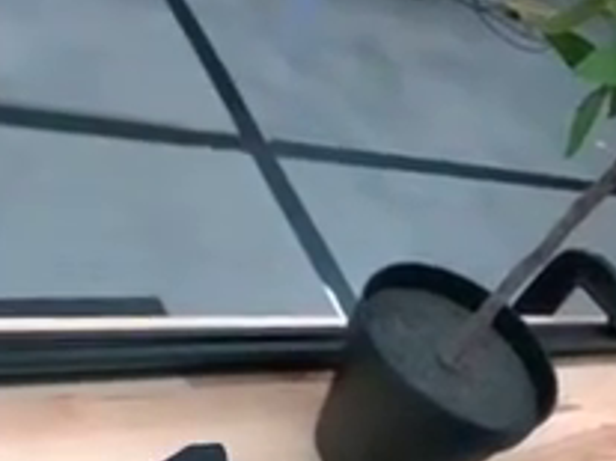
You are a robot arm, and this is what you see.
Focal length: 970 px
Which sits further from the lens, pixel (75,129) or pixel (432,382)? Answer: pixel (75,129)
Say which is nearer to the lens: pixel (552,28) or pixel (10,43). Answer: Pixel (552,28) sits closer.
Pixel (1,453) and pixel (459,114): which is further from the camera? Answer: Pixel (459,114) is more distant.
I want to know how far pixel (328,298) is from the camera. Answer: About 2.13 metres from the camera.
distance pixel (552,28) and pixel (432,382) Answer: About 0.19 metres, straight-line.
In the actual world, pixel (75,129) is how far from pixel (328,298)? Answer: About 0.67 metres apart.
